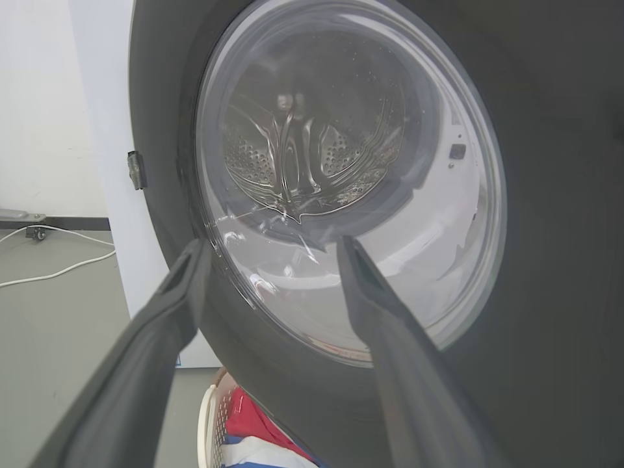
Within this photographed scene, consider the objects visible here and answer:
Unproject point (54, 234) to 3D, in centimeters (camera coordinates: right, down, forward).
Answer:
(-87.7, 0.2, 101.3)

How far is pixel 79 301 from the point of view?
77.7cm

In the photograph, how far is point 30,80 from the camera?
0.788 m

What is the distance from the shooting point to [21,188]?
3.063ft

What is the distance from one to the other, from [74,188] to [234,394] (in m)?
0.893

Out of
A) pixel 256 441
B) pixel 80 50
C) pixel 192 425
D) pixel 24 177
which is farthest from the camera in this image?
pixel 24 177

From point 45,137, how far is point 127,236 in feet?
2.371

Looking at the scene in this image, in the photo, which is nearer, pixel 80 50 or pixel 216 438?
pixel 80 50

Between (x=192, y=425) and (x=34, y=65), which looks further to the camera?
(x=34, y=65)

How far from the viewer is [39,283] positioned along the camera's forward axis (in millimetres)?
816

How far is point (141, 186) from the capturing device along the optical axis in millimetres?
392

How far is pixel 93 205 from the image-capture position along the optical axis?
39.51 inches

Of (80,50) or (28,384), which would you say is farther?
(28,384)

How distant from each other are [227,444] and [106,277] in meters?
0.654

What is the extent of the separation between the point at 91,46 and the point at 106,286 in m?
0.693

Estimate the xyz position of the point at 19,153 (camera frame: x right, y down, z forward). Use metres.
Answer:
(-0.893, -0.245, 0.880)

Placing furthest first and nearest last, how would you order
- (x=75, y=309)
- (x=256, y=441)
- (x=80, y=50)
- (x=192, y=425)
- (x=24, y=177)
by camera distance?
(x=24, y=177) > (x=75, y=309) > (x=192, y=425) > (x=256, y=441) > (x=80, y=50)

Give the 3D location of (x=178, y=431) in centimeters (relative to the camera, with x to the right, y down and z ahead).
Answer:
(-23.2, 34.4, 54.1)

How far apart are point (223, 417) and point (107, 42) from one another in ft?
1.720

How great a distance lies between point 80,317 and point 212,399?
0.508 metres

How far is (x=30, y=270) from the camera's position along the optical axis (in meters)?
0.855

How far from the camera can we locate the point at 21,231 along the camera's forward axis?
0.979m

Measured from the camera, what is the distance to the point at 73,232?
40.81 inches
